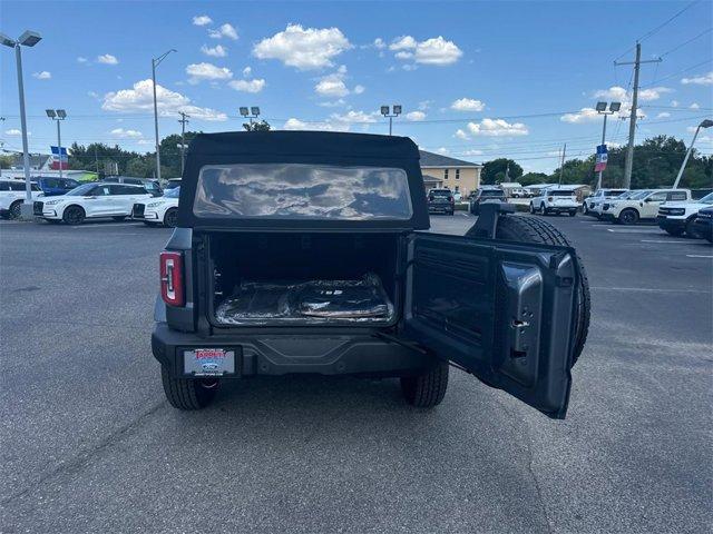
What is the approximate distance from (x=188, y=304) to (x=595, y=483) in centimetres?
271

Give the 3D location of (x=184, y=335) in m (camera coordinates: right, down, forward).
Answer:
(-1.11, 0.44, 3.34)

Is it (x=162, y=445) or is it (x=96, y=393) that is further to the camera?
(x=96, y=393)

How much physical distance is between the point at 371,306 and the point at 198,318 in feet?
4.19

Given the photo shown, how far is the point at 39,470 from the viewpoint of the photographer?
10.1ft

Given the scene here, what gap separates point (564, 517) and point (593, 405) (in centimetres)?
173

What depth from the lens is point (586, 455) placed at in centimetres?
338

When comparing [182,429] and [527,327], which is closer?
[527,327]

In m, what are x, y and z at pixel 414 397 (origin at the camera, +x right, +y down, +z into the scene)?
(0.44, 1.00, 3.93)

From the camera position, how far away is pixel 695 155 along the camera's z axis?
79562 mm

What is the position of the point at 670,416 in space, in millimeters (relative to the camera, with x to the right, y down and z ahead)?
(2437, 1165, 4016)

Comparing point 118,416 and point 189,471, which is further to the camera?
point 118,416

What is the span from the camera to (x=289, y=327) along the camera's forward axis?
133 inches

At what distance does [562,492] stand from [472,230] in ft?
6.31

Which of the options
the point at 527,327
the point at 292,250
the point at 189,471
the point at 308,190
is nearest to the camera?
the point at 527,327

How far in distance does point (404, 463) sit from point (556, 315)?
4.90 feet

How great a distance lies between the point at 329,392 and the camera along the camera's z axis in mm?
4258

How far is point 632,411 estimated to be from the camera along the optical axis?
13.5 feet

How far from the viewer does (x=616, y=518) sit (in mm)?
2717

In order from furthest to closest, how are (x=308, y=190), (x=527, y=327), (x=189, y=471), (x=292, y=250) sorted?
(x=292, y=250)
(x=308, y=190)
(x=189, y=471)
(x=527, y=327)

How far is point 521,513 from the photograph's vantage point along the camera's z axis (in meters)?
2.74

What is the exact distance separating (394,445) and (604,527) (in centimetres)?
129

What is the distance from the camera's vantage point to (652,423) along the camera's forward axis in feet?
12.8
